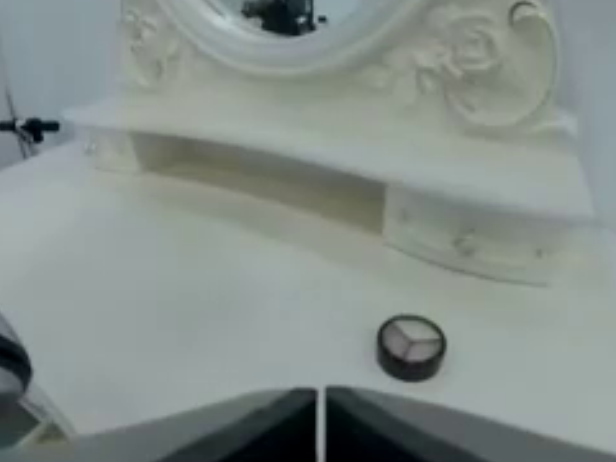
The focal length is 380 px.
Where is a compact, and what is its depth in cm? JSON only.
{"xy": [409, 345], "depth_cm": 25.2}
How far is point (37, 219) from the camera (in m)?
0.439
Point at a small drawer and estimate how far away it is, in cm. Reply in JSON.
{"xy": [460, 232], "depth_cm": 32.8}
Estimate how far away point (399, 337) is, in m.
0.258
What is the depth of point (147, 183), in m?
0.526
